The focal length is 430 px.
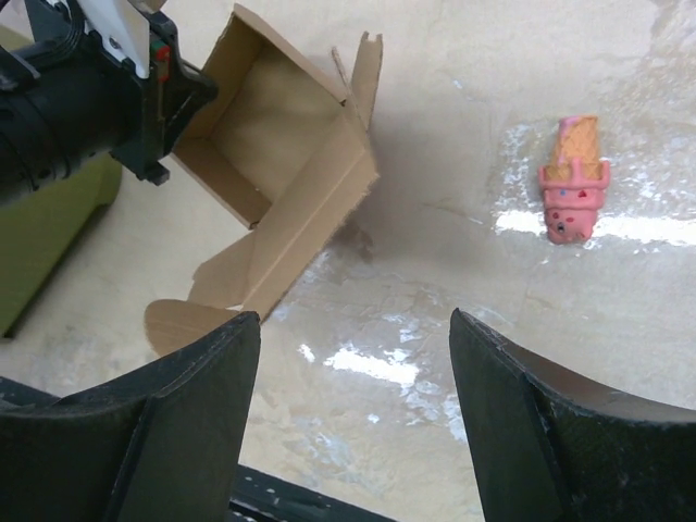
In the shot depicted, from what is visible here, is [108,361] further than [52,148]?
Yes

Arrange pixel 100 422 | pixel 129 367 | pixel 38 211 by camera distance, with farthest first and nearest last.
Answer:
1. pixel 129 367
2. pixel 38 211
3. pixel 100 422

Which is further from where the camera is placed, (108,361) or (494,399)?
(108,361)

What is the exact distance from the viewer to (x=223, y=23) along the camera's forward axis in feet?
1.315

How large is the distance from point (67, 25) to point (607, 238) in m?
0.315

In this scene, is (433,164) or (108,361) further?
(108,361)

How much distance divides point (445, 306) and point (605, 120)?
15.7 cm

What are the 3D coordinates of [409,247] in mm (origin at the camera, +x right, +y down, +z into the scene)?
(39, -15, 318)

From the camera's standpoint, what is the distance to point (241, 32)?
0.992ft

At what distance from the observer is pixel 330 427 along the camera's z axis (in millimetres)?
341

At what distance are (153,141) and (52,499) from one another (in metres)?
0.225

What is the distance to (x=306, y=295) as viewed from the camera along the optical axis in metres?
0.354

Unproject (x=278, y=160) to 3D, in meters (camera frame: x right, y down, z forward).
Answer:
(-0.064, -0.088, 0.352)

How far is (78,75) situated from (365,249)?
0.207 metres

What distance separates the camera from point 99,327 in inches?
18.15

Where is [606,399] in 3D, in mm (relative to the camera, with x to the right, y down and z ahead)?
(42, 22, 72)

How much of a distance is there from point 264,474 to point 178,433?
12.70 inches

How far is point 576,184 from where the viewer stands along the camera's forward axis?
0.238m

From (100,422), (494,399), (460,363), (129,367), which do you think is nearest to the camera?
(100,422)

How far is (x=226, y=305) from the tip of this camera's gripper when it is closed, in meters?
0.092

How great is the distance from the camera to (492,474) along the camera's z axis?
102mm

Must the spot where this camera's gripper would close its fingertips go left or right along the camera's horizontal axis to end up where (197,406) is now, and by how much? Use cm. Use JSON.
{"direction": "left", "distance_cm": 3.3}

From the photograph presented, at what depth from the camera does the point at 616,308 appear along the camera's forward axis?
261 millimetres

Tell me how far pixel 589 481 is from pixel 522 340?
23.6 centimetres

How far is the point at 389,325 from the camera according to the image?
1.059 ft

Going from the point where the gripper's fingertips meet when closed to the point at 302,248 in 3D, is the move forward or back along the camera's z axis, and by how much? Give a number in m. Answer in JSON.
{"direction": "forward", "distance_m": 0.043}

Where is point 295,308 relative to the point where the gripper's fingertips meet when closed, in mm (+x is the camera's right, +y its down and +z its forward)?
(-50, 16, 208)
